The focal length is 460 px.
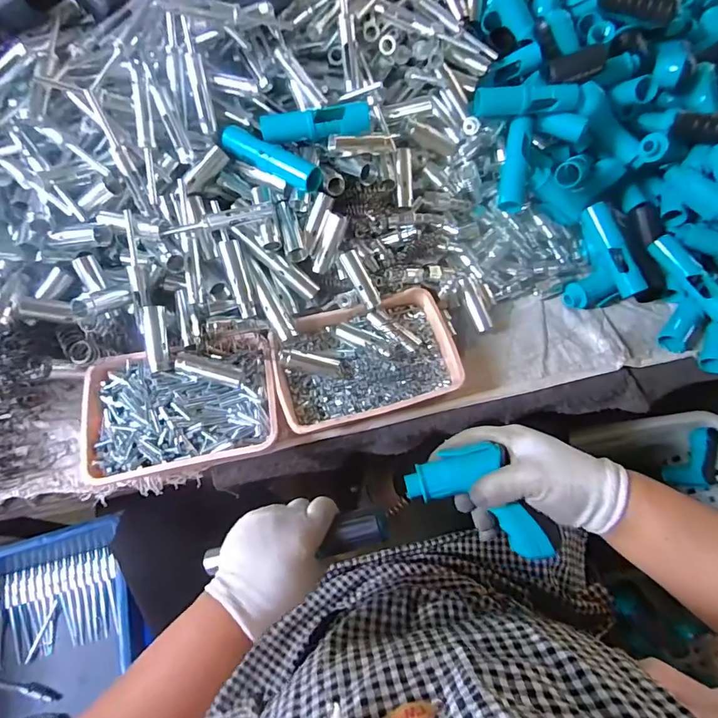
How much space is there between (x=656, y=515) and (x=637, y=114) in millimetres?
539

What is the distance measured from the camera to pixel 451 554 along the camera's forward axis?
23.01 inches

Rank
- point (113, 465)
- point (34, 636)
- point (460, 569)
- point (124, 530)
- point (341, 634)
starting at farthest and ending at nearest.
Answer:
point (34, 636) → point (124, 530) → point (460, 569) → point (113, 465) → point (341, 634)

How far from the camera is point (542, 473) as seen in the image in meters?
0.361

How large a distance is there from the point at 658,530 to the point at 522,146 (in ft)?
1.522

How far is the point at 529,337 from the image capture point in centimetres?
57.3

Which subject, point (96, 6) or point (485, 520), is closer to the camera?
point (485, 520)

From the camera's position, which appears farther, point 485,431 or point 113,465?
point 113,465

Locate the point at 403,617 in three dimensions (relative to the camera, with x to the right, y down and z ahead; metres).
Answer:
(0.039, 0.230, 0.405)

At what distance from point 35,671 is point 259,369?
0.622 meters

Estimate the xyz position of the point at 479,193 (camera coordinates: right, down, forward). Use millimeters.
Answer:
(157, -216, 594)

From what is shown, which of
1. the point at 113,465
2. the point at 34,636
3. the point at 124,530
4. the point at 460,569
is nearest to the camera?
the point at 113,465

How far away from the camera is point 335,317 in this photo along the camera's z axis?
53.2 centimetres

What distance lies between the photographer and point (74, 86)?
1.542ft

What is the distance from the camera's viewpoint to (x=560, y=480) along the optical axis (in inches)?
14.13

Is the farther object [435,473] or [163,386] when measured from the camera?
[163,386]

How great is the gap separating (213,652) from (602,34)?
2.576 feet

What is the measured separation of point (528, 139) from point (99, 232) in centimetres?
52.0

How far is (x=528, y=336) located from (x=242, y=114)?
17.22 inches

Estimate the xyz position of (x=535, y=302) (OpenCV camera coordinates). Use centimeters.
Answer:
(23.3, -7.4, 60.0)

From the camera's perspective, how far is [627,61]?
58.0 centimetres

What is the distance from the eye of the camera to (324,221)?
51.9 cm

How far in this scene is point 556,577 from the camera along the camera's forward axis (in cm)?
55.6
